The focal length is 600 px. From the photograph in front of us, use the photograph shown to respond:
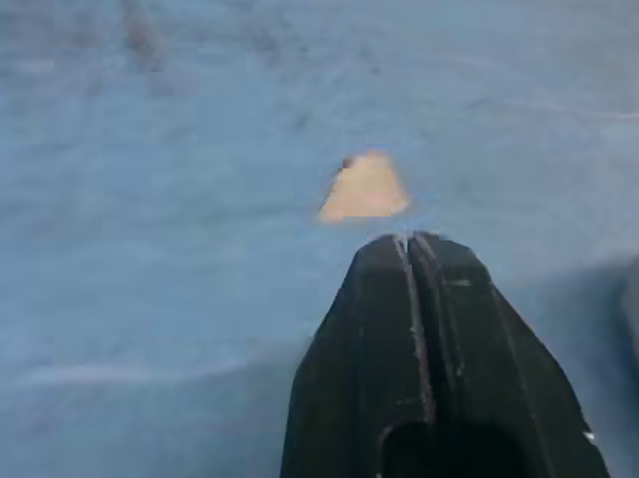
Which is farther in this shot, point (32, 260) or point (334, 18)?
point (334, 18)

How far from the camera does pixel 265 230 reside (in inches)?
5.90

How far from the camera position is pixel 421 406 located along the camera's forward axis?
61 millimetres

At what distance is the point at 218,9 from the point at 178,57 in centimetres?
3.9

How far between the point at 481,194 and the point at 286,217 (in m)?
0.07

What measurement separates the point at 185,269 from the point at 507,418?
0.09 metres

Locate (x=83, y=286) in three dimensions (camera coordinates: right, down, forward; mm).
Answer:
(-49, 10, 126)

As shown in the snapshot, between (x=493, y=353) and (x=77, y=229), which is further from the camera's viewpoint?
(x=77, y=229)

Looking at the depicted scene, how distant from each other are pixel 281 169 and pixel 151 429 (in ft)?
0.27

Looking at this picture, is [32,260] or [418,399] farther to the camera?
[32,260]

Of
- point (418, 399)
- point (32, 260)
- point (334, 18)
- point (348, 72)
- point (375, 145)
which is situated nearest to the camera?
point (418, 399)

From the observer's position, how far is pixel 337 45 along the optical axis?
22.3 cm

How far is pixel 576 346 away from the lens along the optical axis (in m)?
0.15

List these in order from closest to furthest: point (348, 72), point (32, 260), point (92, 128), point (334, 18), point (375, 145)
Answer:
point (32, 260) < point (92, 128) < point (375, 145) < point (348, 72) < point (334, 18)

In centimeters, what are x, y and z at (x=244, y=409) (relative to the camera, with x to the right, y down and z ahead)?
(-1.4, 3.3, 11.6)

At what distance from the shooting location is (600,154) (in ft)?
0.72

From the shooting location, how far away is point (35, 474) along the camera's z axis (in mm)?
100

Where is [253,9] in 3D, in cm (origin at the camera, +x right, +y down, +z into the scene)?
(-2.5, -8.8, 22.6)

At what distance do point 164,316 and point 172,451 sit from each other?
0.096 ft

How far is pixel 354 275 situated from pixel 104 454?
57mm

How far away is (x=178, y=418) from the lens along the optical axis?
111mm

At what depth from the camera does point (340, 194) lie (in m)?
0.17

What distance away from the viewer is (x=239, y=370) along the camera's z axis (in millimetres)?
121
